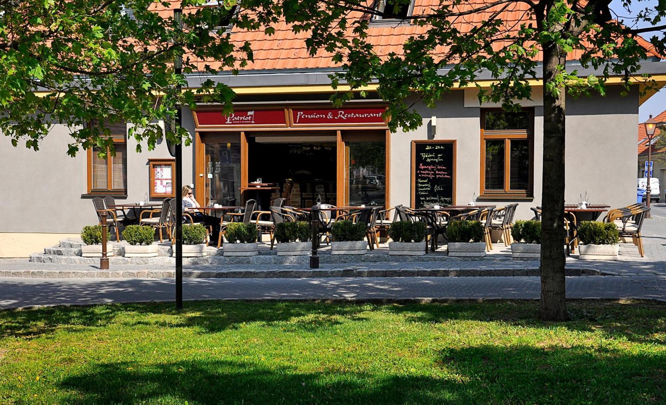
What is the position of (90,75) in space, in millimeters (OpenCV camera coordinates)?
(-2388, -1245, 6523)

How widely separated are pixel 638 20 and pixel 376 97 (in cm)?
929

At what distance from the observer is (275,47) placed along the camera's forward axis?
1767 centimetres

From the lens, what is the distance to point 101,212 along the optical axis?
617 inches

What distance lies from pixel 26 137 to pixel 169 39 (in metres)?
13.7

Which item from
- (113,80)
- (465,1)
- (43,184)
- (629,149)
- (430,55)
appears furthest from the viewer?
(43,184)

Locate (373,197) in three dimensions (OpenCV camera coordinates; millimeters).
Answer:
(1030, -124, 17031)

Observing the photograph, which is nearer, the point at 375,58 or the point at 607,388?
the point at 607,388

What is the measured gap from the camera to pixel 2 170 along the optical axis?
18578 millimetres

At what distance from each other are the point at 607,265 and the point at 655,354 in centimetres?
637

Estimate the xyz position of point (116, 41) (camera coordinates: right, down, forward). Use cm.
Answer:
(-210, -156, 645)

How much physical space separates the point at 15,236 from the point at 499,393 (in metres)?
16.7

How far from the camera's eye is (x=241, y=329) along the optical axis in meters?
6.89

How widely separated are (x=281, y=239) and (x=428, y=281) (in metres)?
3.60

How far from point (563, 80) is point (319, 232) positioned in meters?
8.45

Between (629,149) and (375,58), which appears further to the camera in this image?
(629,149)

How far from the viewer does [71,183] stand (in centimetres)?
1825

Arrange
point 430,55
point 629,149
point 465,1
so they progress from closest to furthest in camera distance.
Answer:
point 430,55 → point 465,1 → point 629,149

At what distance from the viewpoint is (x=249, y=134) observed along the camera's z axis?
57.3 feet

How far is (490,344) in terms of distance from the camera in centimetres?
600

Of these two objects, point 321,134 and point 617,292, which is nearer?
point 617,292

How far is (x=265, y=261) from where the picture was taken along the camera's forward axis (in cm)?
1286

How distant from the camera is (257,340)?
637 cm
